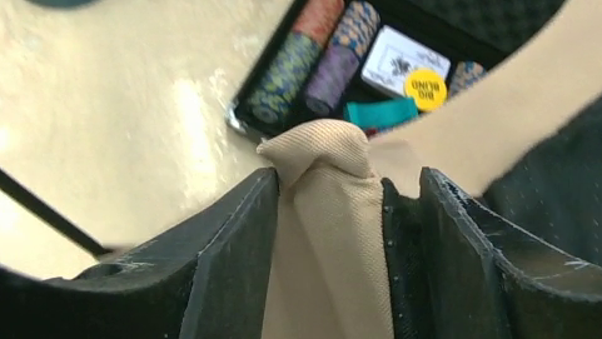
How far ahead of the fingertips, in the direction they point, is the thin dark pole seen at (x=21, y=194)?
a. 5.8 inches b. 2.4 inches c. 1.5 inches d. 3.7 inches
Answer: a. 5.8 inches
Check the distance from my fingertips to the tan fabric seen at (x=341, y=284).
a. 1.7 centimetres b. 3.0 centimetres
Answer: b. 3.0 centimetres
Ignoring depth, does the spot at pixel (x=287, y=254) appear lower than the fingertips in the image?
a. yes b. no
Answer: a. yes
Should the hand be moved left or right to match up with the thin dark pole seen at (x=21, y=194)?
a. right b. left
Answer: b. left
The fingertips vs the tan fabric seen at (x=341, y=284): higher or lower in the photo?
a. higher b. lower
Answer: a. higher
